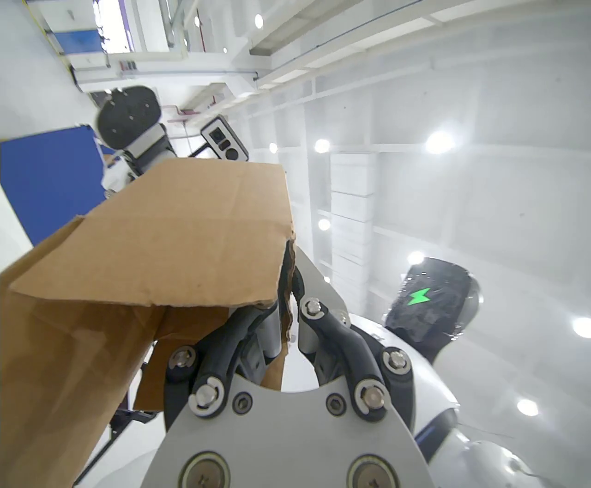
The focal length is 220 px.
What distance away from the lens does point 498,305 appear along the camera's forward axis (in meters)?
3.08

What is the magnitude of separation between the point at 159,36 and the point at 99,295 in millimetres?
7514

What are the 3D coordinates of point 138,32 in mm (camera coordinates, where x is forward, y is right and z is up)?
(4527, -3373, 4915)

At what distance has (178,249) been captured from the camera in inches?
3.15

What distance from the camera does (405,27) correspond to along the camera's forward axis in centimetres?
288.8

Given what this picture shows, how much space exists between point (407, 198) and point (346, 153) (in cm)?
149.8

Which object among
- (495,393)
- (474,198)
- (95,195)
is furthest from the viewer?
(495,393)

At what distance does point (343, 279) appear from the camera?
531.3 cm

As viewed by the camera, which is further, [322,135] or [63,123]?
[322,135]

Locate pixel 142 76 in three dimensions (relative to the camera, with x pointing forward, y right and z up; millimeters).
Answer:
(4850, -3397, 4061)

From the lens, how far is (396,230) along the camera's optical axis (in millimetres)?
4110

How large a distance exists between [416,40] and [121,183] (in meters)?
4.56

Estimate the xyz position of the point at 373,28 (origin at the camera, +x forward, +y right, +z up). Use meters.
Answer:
(3.171, 1.321, 3.418)

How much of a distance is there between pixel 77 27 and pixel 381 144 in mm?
5839

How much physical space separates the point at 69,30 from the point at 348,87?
5213 millimetres

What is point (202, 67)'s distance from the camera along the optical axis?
17.083 ft

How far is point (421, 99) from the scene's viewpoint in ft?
10.46

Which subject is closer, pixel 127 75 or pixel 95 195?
pixel 95 195

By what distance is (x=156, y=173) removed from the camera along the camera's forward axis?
0.416 ft

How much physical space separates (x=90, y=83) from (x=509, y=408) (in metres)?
10.30

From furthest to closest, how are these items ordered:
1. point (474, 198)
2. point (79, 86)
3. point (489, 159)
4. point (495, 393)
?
point (79, 86) → point (495, 393) → point (474, 198) → point (489, 159)

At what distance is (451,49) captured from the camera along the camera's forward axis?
2.73m

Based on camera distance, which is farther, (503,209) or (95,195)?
(503,209)
